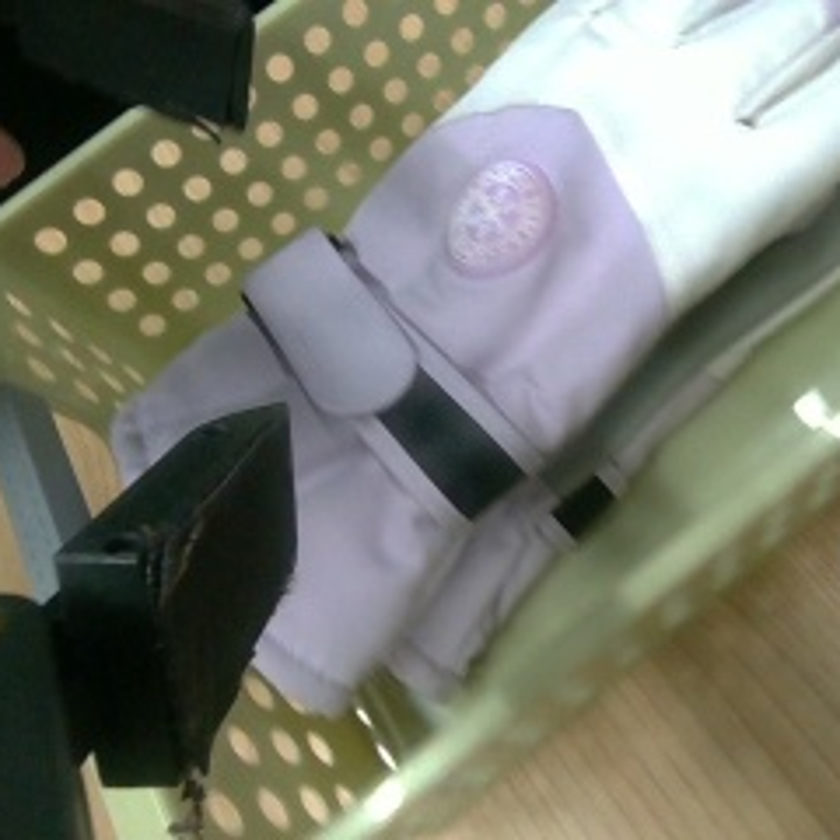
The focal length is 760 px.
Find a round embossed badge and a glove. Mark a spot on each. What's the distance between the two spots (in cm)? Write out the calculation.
Round embossed badge: pixel (505, 208), depth ≈ 18.2 cm
Glove: pixel (663, 127), depth ≈ 18.1 cm
Offset in the image plane ≈ 4.2 cm
Depth offset = 18.2 - 18.1 = 0.1 cm
Straight-line distance = sqrt(offset in the image plane^2 + depth offset^2) = sqrt(4.2^2 + 0.1^2) = 4.2 cm
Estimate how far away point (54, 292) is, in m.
0.249
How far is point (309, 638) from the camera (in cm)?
16.1
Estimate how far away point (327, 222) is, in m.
0.288
